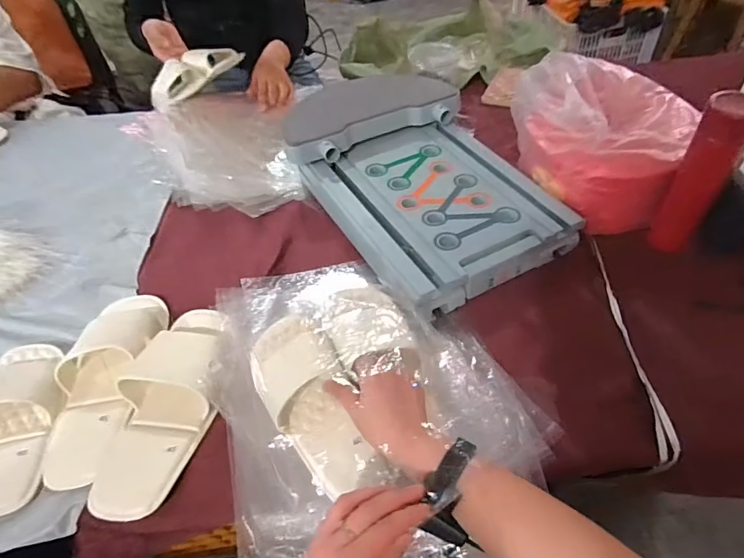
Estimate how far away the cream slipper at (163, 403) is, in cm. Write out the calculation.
Opposite edges: (190, 311), (135, 521)
True size across the line of sight ≈ 27.0 cm
Size in pixels = sqrt((190 - 135)^2 + (521 - 311)^2) = 217 px
Focal length ≈ 450 px
Distance from the camera = focal length * true size / size in pixels = 450 * 27.0 / 217 = 56.0 cm
